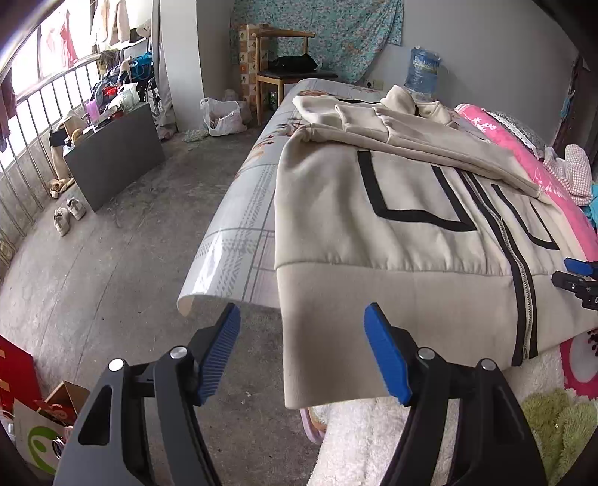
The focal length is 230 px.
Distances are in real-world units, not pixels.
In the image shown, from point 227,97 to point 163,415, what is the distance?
1.890 m

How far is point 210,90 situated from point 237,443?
6.159 ft

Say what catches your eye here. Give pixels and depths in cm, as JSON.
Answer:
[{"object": "bed", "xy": [246, 209], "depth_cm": 19.8}, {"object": "jacket", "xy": [430, 239], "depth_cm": 17.2}]

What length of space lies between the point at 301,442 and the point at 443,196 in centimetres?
59.0

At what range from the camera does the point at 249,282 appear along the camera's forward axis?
0.503ft

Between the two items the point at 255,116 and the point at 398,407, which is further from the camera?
the point at 255,116

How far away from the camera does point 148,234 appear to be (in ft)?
2.657

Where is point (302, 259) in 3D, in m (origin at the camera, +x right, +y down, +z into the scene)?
(0.003, 0.005, 0.156)

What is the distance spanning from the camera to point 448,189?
22.6 cm

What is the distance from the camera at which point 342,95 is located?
0.484 m

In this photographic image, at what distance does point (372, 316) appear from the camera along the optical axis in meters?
0.101

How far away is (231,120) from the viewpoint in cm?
128.2

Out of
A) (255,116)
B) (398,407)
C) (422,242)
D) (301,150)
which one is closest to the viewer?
(398,407)

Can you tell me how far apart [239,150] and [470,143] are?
119.7 centimetres

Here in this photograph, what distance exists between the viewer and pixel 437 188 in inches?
8.82

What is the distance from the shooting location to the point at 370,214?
0.618ft

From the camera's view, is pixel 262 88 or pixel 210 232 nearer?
pixel 210 232

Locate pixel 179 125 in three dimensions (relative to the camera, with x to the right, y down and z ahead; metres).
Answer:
(-0.894, -0.956, 1.376)
